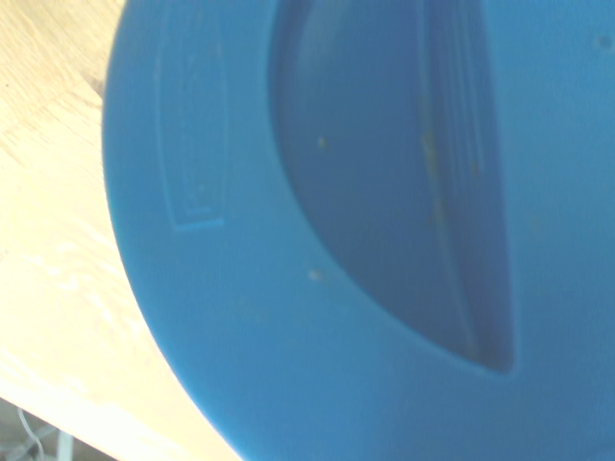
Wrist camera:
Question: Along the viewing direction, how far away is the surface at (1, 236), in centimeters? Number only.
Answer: 35.7

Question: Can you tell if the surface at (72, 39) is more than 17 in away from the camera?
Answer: nope

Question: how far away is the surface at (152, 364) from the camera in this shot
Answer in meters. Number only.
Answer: 0.451

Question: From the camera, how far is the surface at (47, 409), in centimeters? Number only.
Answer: 45.4

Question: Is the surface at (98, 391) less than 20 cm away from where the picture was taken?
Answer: nope

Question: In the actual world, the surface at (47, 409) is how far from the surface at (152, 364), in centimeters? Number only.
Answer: 8.8

